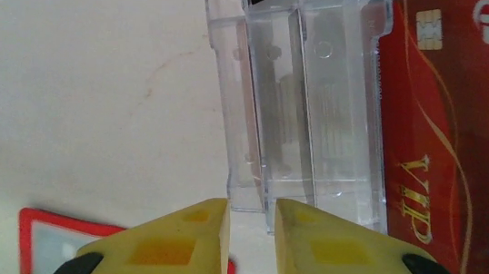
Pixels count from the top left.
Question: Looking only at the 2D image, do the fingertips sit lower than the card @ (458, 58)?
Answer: yes

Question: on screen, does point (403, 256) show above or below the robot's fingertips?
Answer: below

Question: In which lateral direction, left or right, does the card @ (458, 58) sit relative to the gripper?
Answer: right

